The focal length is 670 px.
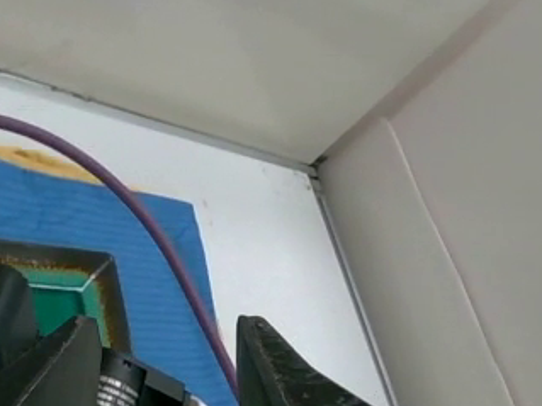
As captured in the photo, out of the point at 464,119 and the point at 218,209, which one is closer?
the point at 218,209

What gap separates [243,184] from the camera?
1.044m

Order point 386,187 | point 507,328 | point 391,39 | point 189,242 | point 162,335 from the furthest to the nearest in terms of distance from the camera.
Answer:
1. point 386,187
2. point 391,39
3. point 507,328
4. point 189,242
5. point 162,335

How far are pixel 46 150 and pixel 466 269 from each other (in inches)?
24.56

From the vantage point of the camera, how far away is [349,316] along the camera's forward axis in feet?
3.415

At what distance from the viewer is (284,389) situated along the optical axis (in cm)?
9.6

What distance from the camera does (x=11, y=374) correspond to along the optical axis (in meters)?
0.099

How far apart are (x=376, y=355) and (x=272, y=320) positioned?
0.716ft

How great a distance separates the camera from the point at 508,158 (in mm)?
1001

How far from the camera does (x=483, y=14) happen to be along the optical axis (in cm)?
104.9

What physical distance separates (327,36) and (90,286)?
502mm

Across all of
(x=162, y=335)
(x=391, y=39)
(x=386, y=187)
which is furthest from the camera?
(x=386, y=187)

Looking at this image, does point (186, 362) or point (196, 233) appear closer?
point (186, 362)

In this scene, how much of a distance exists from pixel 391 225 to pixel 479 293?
0.190 metres

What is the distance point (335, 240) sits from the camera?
1.136 meters

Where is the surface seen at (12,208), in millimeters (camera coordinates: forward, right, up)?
(709, -285, -5)

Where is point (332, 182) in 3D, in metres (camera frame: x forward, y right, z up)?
(1.231, 0.107, 0.035)

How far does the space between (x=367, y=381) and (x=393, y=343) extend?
4.20 inches

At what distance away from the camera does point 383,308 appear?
1.097 m

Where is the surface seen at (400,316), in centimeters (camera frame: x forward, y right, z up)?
(107.2, 20.2, -18.1)

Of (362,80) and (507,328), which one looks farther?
(362,80)

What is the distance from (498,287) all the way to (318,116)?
39.2cm

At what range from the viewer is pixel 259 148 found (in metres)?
1.147
